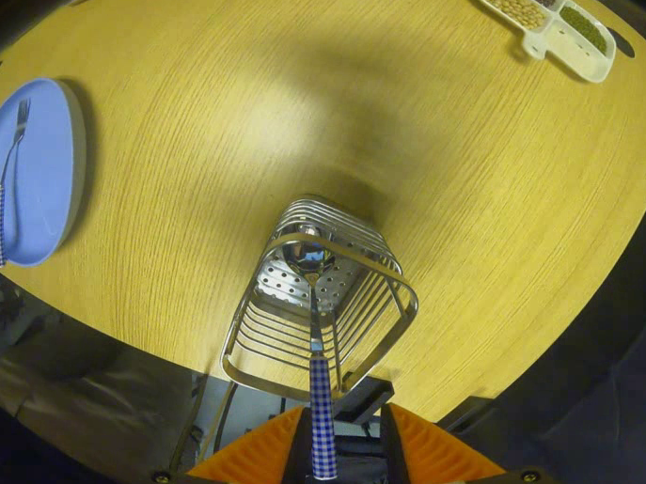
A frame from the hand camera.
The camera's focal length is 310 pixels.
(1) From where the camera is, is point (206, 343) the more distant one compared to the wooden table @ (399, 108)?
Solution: yes
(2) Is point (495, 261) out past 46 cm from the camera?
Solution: no
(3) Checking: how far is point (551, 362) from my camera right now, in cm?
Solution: 26.8
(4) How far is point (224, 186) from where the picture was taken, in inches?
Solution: 7.9
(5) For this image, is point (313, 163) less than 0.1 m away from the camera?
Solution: no
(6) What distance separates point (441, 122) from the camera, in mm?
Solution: 185
